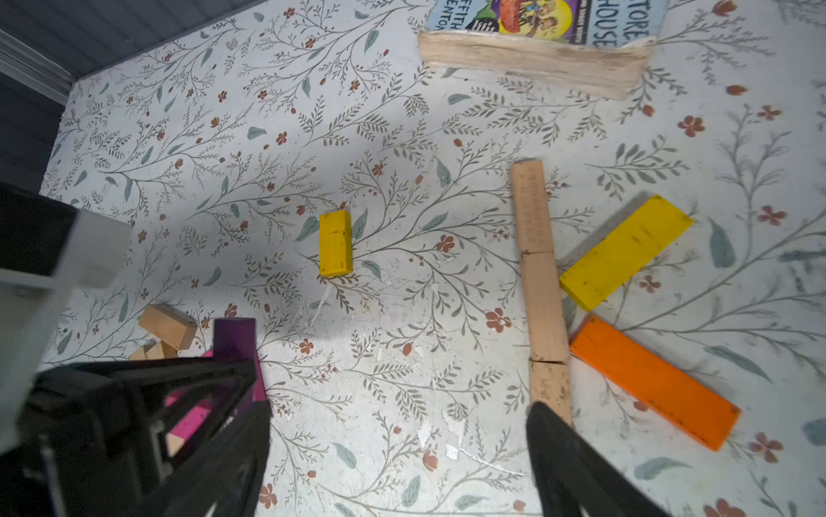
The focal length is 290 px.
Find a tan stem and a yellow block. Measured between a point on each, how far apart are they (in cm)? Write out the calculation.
Tan stem: pixel (538, 287), depth ≈ 22.2 cm
Yellow block: pixel (627, 250), depth ≈ 21.0 cm
Gap in the image plane ≈ 6.4 cm
Depth gap = 22.2 − 21.0 = 1.2 cm
Straight-line distance = √(gap in the image plane² + depth gap²) = √(6.4² + 1.2²) = 6.5 cm
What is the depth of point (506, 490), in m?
0.21
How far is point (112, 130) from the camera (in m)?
0.48
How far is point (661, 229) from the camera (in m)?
0.21
